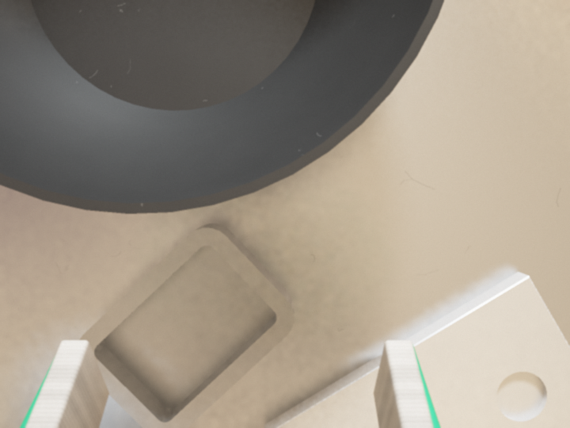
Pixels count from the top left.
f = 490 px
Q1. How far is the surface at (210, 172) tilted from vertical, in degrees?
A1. approximately 28 degrees

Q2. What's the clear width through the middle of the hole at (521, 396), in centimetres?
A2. approximately 2.7 centimetres

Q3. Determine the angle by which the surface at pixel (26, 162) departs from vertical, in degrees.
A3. approximately 20 degrees

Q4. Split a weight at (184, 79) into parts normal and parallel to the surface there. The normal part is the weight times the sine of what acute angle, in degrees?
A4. approximately 90 degrees

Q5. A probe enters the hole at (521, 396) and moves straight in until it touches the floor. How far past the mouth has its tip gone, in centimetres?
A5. approximately 0.3 centimetres

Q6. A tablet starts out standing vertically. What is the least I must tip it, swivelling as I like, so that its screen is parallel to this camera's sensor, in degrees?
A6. approximately 86 degrees

